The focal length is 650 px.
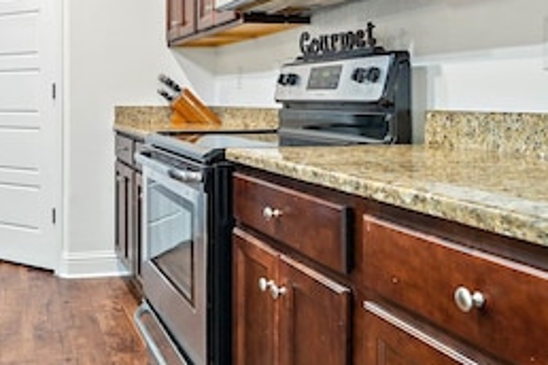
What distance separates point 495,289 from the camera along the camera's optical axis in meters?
0.98

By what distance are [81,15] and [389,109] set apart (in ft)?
7.53

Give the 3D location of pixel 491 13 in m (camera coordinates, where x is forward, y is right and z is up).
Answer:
(1.88, 0.56, 0.46)

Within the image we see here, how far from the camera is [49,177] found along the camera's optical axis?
3818 millimetres

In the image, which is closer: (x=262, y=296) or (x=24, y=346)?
(x=262, y=296)

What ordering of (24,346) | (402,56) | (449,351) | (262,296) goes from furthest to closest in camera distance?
1. (24,346)
2. (402,56)
3. (262,296)
4. (449,351)

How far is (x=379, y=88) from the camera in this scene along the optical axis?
211 cm

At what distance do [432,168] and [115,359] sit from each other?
169cm

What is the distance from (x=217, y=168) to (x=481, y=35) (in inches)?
31.4

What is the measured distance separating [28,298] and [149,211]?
1.20 m

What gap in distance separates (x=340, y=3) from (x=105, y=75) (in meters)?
1.80

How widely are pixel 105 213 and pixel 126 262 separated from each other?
48 centimetres

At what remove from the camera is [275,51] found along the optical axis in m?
3.22

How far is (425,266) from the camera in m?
1.12

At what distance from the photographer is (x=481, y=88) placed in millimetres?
1913

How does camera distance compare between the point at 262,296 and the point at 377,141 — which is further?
the point at 377,141

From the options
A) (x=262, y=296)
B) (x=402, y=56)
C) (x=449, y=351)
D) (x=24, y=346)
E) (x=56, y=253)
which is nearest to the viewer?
(x=449, y=351)

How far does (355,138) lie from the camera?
218 centimetres

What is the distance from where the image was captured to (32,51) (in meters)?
3.78

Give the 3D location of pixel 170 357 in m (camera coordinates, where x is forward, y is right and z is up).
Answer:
(2.21, -0.35, -0.57)

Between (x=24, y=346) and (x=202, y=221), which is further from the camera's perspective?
(x=24, y=346)

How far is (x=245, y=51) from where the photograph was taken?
141 inches

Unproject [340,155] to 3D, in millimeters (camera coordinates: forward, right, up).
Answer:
(1684, 151, 71)
